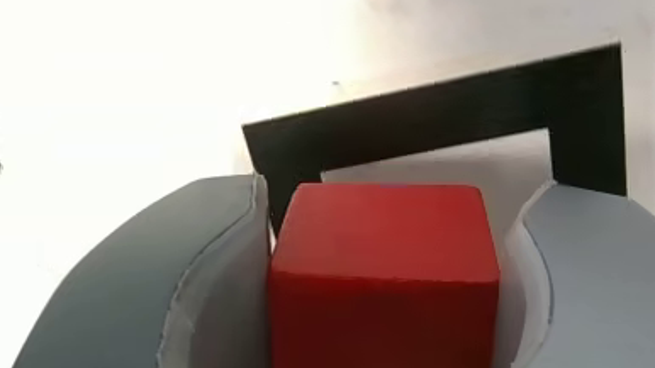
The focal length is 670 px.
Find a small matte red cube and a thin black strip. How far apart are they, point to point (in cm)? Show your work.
Small matte red cube: at (382, 275), depth ≈ 11.2 cm
Thin black strip: at (567, 94), depth ≈ 16.7 cm
Difference in the image plane ≈ 7.1 cm
Depth difference = 16.7 − 11.2 = 5.5 cm
Distance = √(difference in the image plane² + depth difference²) = √(7.1² + 5.5²) = 9.0 cm
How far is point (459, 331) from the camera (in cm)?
11.2
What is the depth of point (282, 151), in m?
0.186
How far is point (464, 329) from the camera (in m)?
0.112
